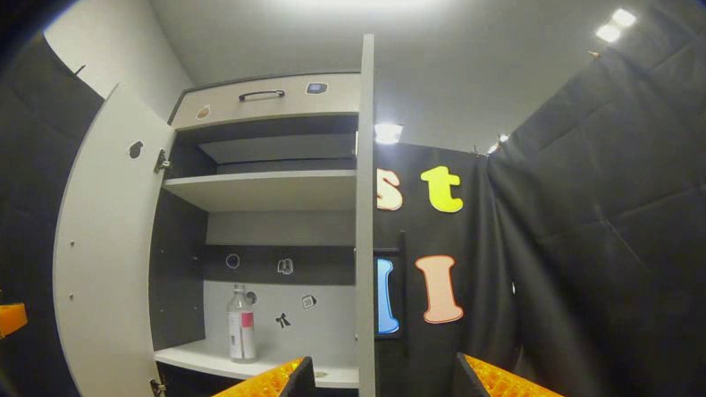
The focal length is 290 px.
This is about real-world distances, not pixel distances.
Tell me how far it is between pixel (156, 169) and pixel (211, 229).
The distance is about 32.1 cm.
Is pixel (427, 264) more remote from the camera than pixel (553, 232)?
Yes
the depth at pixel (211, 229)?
Its depth is about 81.6 cm.
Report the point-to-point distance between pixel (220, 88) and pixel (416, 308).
About 108.4 cm.
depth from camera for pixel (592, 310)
Looks like 58.8 cm.
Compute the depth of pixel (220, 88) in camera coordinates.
That's 67.7 cm.
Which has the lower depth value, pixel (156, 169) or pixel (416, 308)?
pixel (156, 169)
